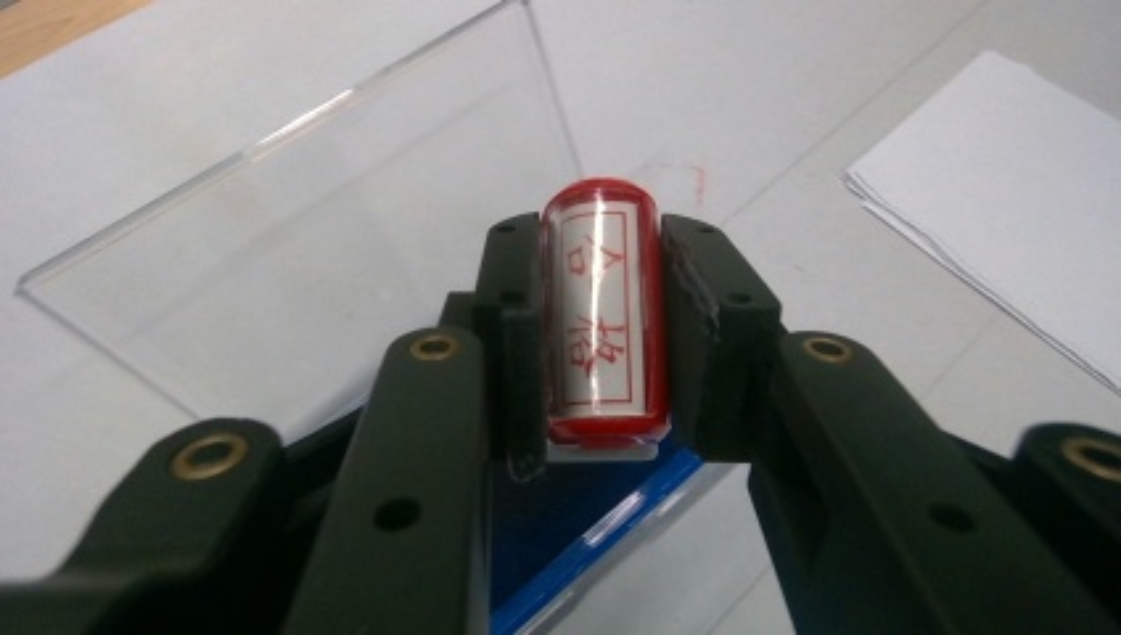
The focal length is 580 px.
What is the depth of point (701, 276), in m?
0.091
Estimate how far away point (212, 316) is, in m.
0.219
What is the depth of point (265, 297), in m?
0.222
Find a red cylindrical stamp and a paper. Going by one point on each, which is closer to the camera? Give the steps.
Red cylindrical stamp: pixel (601, 247), depth ≈ 10.5 cm
Paper: pixel (990, 178), depth ≈ 22.6 cm
Compare the depths: 10.5 < 22.6
Answer: red cylindrical stamp
